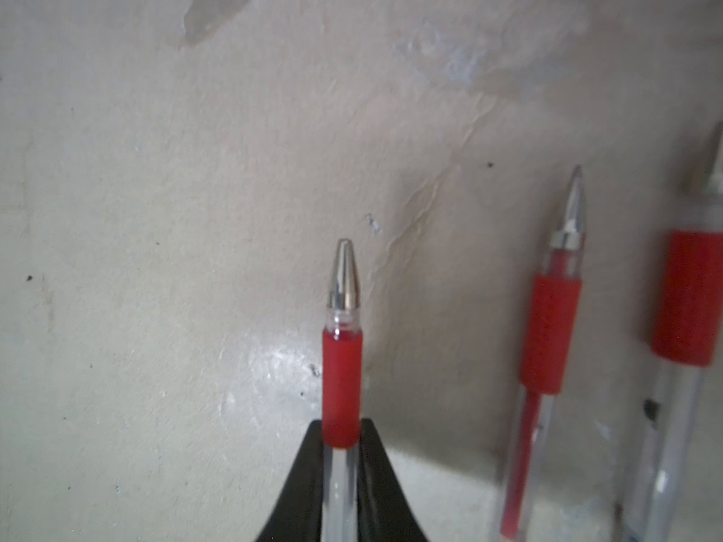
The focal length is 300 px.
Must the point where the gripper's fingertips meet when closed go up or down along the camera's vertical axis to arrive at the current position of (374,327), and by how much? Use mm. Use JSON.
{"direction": "up", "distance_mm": 32}

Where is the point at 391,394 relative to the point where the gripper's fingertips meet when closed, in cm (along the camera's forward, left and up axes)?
(1.0, -1.7, 1.0)

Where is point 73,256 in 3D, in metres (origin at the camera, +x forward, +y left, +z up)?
(0.127, 0.128, 0.006)

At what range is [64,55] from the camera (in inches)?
4.39

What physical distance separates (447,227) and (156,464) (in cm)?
15.9

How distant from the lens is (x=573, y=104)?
81 millimetres

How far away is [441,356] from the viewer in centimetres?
9.9

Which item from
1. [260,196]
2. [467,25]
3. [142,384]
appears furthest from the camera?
[142,384]

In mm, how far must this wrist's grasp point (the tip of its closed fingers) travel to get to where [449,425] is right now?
37

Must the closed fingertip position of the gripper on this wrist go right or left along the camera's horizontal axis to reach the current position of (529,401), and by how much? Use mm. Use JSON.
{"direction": "right", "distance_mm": 55}

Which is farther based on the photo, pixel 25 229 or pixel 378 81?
pixel 25 229

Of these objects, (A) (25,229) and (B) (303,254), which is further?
(A) (25,229)

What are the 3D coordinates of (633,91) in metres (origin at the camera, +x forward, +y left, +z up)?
(0.078, -0.066, 0.041)

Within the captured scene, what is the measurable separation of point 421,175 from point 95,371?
0.16 metres

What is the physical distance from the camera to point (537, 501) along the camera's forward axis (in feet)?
0.33

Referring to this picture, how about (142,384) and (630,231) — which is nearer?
(630,231)

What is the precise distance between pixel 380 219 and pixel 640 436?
3.62 inches

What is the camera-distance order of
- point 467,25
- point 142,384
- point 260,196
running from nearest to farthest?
point 467,25 → point 260,196 → point 142,384

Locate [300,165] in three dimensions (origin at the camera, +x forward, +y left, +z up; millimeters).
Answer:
(99, 20, 32)

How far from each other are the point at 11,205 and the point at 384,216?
174 mm

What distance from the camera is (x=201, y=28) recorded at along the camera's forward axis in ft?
0.32

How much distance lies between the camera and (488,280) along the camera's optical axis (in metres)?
0.09

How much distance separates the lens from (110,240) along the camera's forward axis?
0.397 ft

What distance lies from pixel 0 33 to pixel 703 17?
0.773 ft

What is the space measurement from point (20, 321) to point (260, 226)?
14.6cm

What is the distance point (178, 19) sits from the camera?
0.326 ft

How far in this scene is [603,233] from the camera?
3.32 inches
